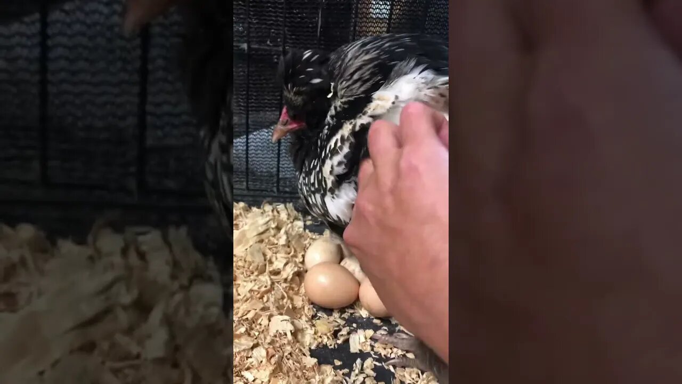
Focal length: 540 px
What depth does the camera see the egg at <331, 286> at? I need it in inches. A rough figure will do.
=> 21
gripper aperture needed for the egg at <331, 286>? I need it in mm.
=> 44
